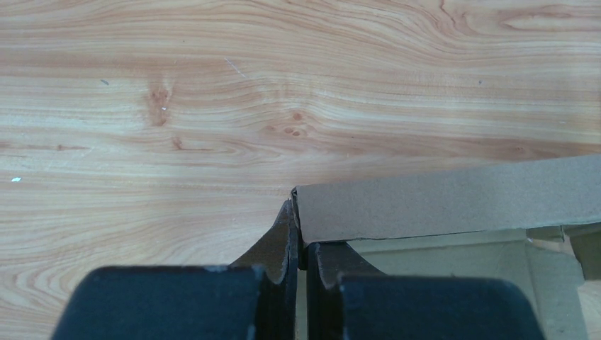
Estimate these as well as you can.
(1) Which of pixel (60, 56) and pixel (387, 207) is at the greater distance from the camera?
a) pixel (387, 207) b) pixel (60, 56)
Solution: b
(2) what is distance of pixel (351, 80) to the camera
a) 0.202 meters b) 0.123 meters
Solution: a
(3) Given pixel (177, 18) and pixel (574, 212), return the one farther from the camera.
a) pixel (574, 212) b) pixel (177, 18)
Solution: b
